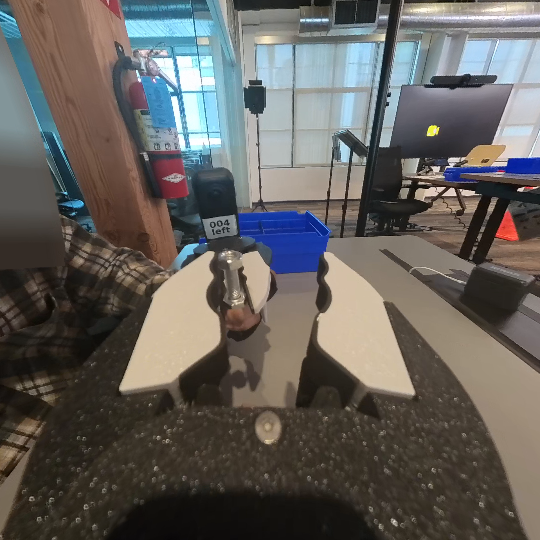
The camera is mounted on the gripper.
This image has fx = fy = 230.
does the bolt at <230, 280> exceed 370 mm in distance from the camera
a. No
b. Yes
a. No
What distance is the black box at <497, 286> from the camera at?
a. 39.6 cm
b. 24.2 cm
a. 39.6 cm
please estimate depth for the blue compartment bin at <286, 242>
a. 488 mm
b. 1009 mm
a. 488 mm
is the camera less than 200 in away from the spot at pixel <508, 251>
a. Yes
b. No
a. Yes
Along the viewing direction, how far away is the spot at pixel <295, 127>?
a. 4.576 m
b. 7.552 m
a. 4.576 m
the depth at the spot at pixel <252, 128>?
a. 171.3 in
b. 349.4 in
a. 171.3 in
